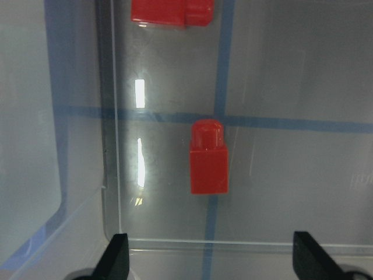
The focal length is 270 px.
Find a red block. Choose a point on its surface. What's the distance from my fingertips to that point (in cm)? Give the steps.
Where the fingertips would meet: at (209, 237), depth ≈ 16.0 cm
Red block: at (209, 157), depth ≈ 22.2 cm
Forward = object depth − fingertip depth = 22.2 − 16.0 = 6.2 cm
Right of the fingertips ≈ 0.5 cm
Down from the fingertips ≈ -4.3 cm
Distance = √(forward² + right² + down²) = √(6.2² + 0.5² + (-4.3)²) = 7.6 cm
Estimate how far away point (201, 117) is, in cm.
24.3
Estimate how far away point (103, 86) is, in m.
0.235
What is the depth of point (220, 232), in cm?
27.8
